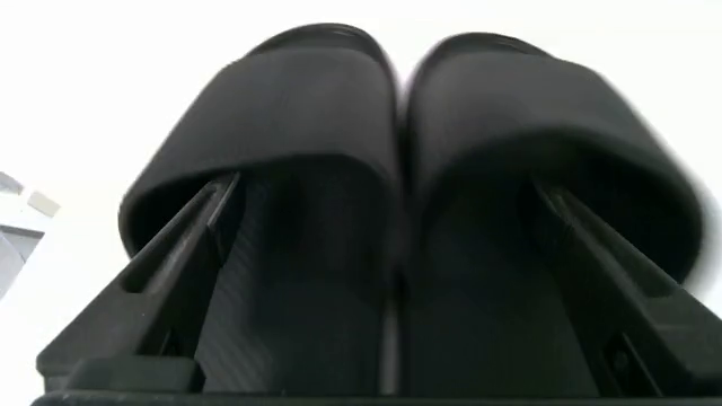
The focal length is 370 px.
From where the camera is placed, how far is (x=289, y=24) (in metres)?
0.243

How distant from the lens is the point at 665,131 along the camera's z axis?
0.591ft

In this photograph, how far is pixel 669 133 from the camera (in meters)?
0.178

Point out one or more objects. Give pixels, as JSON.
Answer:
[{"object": "black slippers", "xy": [394, 124]}]
